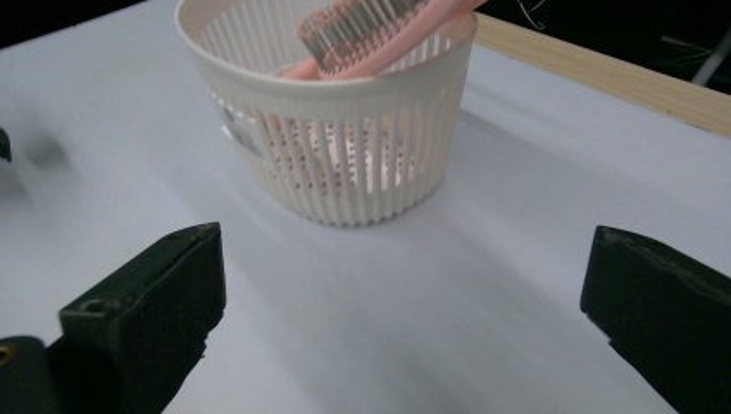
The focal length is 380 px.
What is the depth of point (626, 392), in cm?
16.0
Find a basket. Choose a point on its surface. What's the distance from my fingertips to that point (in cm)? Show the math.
Where the fingertips would meet: pixel (394, 228), depth ≈ 11.2 cm
Basket: pixel (343, 140), depth ≈ 16.6 cm
Forward = object depth − fingertip depth = 16.6 − 11.2 = 5.4 cm
Right of the fingertips ≈ -1.8 cm
Down from the fingertips ≈ -3.6 cm
Straight-line distance = √(forward² + right² + down²) = √(5.4² + (-1.8)² + (-3.6)²) = 6.7 cm
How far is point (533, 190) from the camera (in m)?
0.233
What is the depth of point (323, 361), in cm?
17.7
